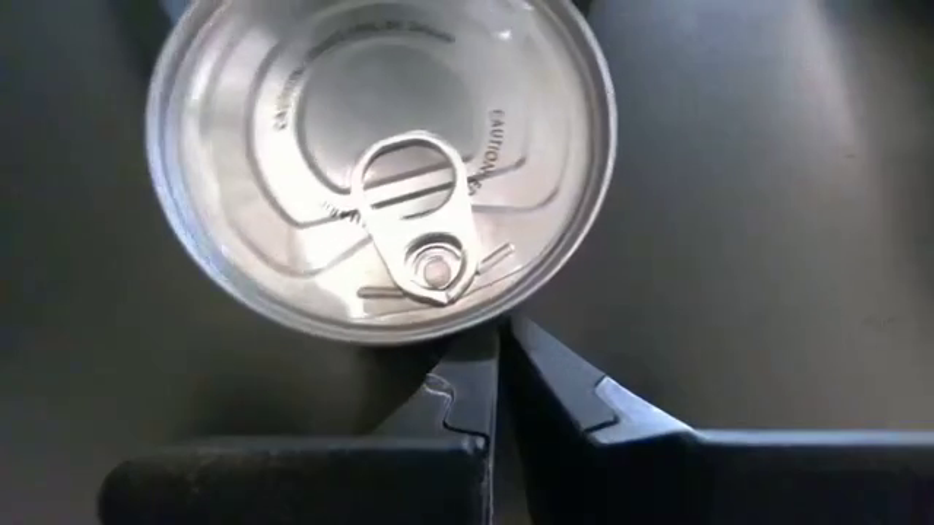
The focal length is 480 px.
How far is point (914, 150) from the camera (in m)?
0.139
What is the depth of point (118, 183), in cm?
12.1
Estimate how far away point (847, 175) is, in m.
0.136
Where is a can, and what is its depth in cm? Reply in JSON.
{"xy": [381, 133], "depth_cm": 9.8}
